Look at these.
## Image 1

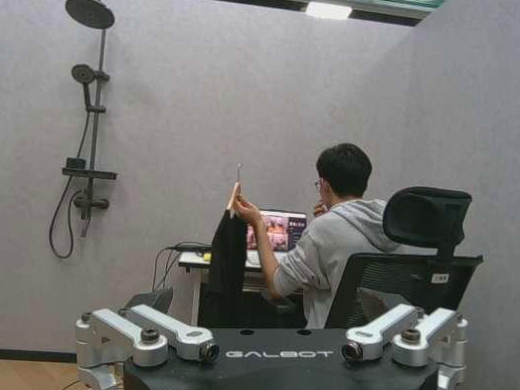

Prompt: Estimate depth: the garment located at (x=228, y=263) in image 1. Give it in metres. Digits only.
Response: 1.34

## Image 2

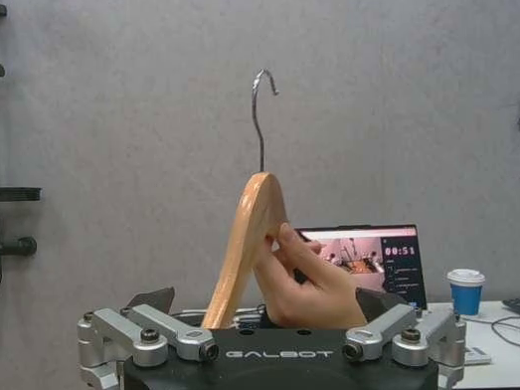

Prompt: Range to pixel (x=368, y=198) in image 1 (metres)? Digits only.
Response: 2.38

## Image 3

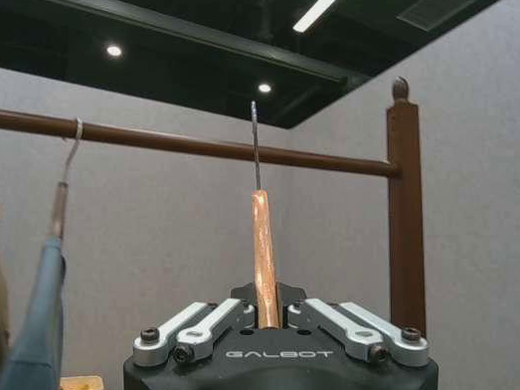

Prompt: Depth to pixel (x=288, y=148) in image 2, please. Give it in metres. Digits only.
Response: 1.20

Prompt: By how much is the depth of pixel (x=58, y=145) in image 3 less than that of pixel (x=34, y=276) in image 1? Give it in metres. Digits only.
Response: 1.00

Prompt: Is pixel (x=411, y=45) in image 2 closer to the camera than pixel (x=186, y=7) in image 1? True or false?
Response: True

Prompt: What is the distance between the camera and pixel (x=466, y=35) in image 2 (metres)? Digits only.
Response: 1.21

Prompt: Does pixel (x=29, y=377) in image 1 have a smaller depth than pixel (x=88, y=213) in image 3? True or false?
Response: False

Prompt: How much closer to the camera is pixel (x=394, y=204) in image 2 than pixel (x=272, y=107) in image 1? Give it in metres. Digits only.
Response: 1.11

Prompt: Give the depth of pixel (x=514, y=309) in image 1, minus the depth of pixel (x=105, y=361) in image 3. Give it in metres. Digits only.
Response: 0.33

